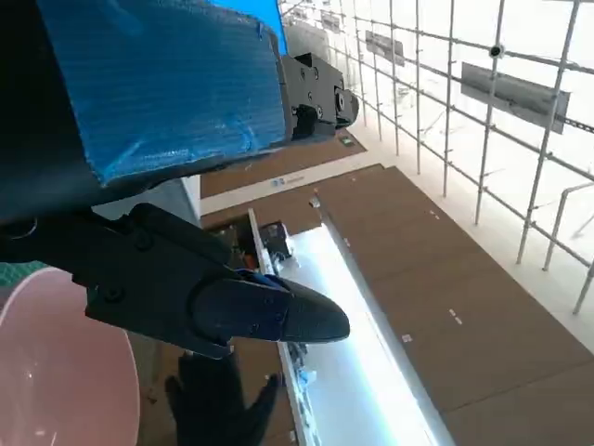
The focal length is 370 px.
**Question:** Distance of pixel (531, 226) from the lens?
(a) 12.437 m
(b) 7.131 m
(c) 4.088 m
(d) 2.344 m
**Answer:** d

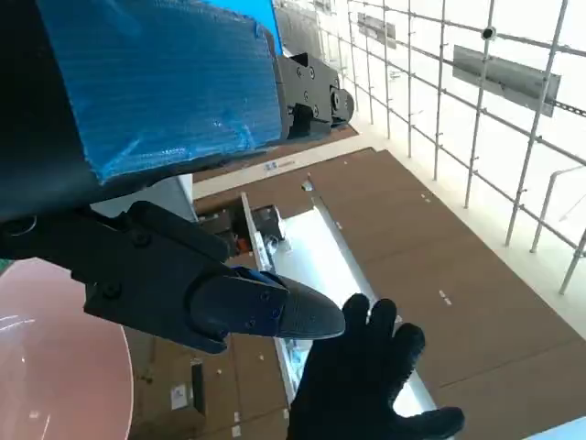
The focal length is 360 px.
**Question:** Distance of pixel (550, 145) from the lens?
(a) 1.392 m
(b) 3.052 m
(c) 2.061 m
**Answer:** c

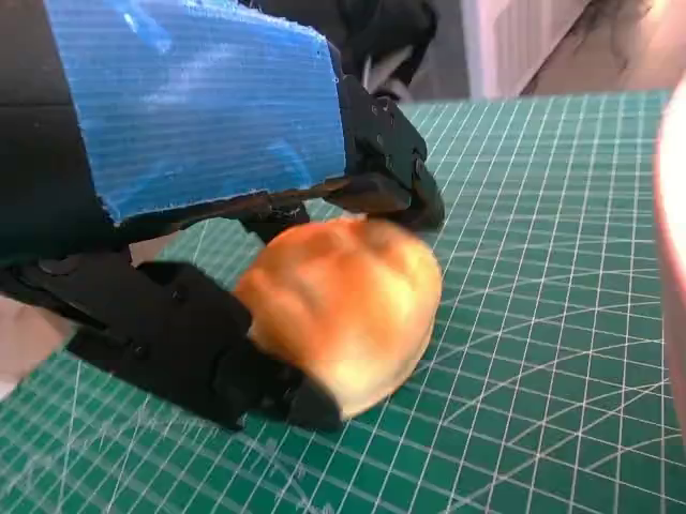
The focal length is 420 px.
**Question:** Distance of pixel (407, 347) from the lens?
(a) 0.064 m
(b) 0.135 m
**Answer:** b

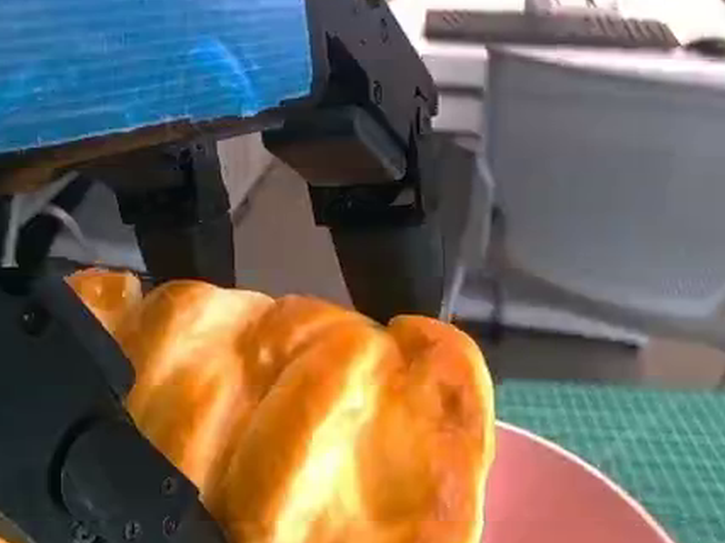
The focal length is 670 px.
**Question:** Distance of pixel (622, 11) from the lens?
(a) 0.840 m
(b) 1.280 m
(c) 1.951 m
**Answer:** b

